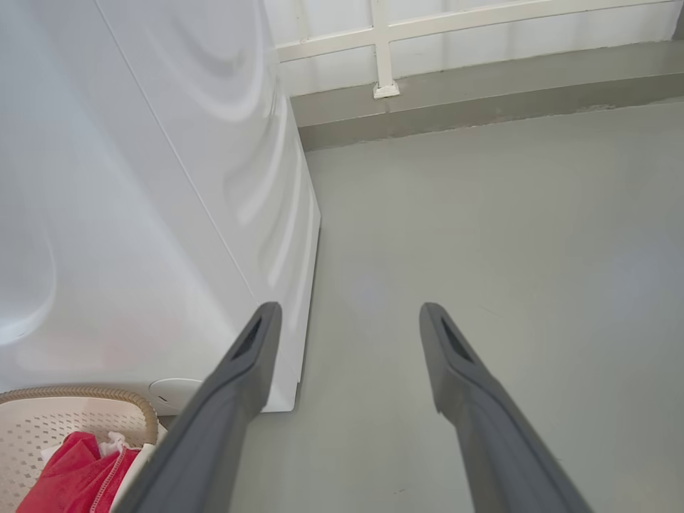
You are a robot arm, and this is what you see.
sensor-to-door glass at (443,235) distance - No door glass visible
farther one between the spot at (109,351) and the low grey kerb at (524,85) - The low grey kerb at (524,85)
